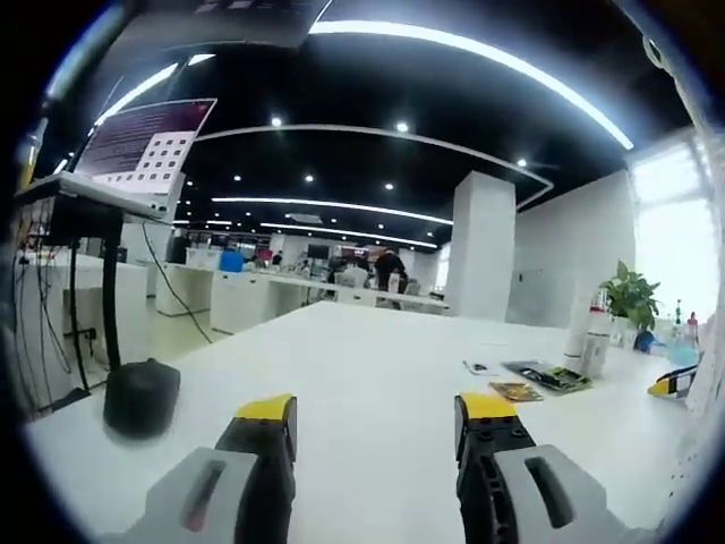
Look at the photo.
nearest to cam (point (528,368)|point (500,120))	point (528,368)
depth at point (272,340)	36 cm
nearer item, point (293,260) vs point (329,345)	point (329,345)
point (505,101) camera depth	154 cm
